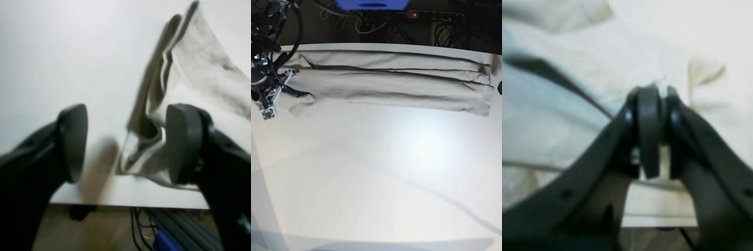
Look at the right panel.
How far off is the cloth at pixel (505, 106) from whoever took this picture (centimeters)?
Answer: roughly 15.9 centimeters
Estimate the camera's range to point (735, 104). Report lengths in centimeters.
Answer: roughly 18.3 centimeters
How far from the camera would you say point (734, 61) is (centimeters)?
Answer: roughly 18.6 centimeters
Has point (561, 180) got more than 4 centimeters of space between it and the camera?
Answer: yes
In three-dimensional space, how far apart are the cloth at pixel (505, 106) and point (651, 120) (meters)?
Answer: roughly 0.113 meters
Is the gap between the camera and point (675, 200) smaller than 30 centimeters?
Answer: yes
